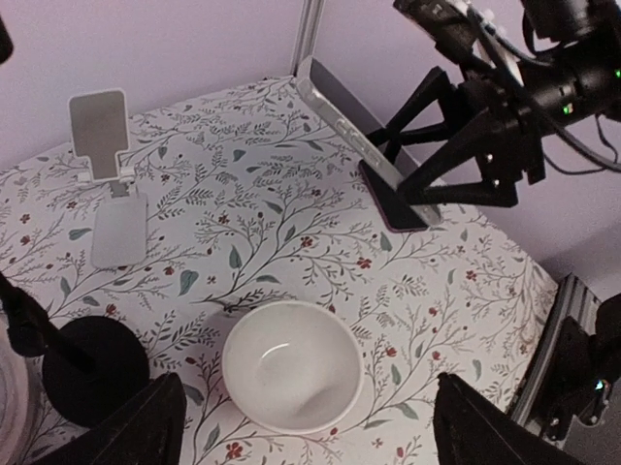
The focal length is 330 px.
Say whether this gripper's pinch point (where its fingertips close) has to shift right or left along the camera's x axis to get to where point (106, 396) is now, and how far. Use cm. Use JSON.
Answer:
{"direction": "left", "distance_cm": 17.6}

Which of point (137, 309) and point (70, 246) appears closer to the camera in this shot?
point (137, 309)

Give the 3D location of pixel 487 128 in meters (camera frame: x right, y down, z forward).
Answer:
(0.103, -0.057, 0.165)

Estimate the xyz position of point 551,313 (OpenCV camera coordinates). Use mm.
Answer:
(387, 136, 415)

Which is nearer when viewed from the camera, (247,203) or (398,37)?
(247,203)

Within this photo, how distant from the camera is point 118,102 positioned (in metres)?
0.273

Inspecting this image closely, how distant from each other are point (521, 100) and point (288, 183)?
34.2 cm

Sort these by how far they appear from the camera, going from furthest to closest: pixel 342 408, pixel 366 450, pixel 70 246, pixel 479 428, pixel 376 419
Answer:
pixel 70 246 → pixel 376 419 → pixel 366 450 → pixel 342 408 → pixel 479 428

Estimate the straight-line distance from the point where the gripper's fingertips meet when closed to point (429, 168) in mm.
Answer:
153

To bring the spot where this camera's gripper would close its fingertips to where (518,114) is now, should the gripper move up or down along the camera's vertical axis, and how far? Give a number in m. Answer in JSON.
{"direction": "up", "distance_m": 0.118}

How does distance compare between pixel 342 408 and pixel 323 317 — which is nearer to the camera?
pixel 342 408

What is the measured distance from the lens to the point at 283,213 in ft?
1.404

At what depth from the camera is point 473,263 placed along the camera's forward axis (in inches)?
17.24

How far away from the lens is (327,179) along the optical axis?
488 millimetres

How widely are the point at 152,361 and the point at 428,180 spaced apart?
28.3cm

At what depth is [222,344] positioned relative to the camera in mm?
302

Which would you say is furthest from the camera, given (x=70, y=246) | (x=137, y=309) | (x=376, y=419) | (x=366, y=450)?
(x=70, y=246)

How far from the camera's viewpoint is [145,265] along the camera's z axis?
33.7cm

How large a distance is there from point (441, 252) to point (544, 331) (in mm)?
207

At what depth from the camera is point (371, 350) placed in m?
0.327

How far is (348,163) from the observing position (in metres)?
0.524

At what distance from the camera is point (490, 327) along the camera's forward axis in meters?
0.372

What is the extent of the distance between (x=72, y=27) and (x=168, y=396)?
52.4 centimetres

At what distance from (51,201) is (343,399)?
1.429 feet

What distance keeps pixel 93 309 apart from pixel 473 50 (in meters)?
0.397

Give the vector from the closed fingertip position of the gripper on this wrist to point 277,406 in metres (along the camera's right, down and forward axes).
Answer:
(-0.026, 0.105, 0.167)

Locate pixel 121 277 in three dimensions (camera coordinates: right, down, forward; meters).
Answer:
(-0.203, 0.054, 0.322)
